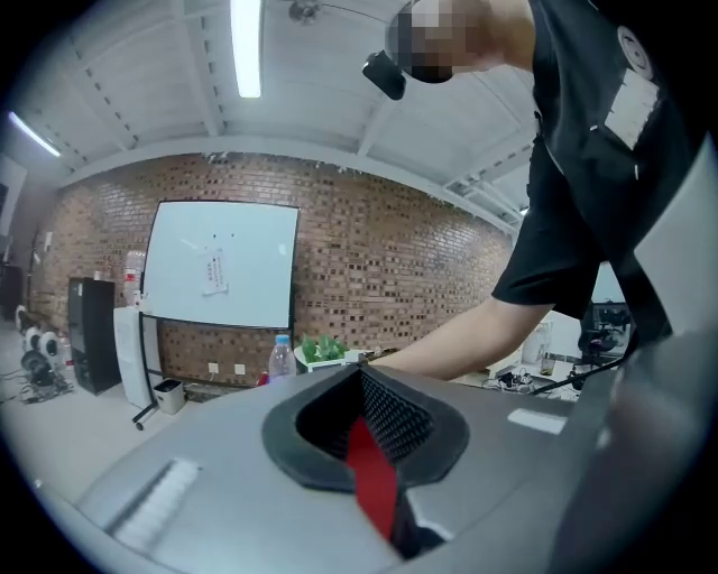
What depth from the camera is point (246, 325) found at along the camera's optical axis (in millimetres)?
1031

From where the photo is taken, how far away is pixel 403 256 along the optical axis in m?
1.86

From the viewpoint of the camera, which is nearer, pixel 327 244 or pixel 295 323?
pixel 295 323

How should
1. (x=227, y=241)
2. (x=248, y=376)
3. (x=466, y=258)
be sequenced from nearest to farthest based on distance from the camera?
(x=227, y=241)
(x=248, y=376)
(x=466, y=258)

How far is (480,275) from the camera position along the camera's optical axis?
7.755 feet

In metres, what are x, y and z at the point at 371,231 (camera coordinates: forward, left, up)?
(1.747, -0.139, 0.574)

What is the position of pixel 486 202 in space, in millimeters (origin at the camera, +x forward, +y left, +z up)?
(2589, -2431, 1587)

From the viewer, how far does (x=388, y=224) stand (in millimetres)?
1828

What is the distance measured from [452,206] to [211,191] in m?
3.07

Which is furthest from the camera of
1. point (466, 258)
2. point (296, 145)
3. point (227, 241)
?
point (466, 258)

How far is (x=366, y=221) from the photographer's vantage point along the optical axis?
1734 mm

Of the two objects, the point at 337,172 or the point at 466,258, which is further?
the point at 466,258

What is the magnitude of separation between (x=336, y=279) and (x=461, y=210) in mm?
2325

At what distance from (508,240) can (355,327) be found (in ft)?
12.41

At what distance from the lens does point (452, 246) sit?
2.17 meters

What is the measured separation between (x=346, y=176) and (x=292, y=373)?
1954 millimetres

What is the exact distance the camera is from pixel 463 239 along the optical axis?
2278mm

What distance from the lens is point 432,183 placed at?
2.13 meters

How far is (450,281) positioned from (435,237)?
0.63 m

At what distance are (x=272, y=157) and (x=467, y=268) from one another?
2876 mm

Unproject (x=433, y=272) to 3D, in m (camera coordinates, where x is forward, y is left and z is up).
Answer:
(2.004, -0.932, 0.154)

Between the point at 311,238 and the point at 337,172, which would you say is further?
the point at 337,172

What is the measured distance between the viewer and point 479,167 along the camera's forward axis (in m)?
1.61
